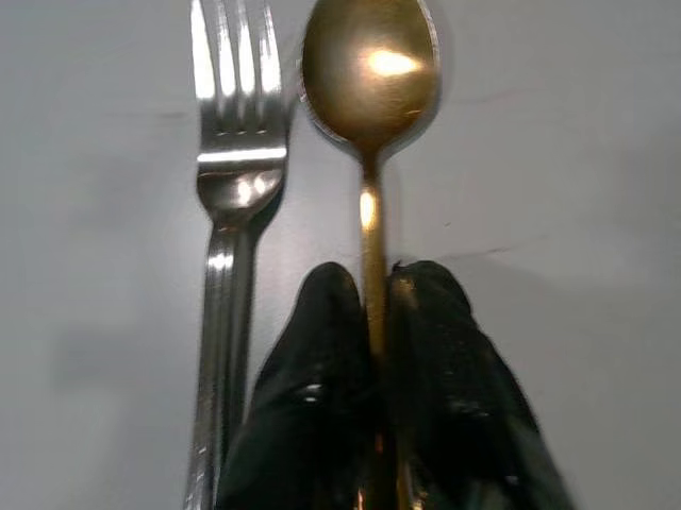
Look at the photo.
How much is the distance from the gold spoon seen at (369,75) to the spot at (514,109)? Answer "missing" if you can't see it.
1.5 in
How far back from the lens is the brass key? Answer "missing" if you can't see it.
missing
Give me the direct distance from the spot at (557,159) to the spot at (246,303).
3.4 in
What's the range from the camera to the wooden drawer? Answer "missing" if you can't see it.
missing
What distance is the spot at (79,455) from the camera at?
4.1 in
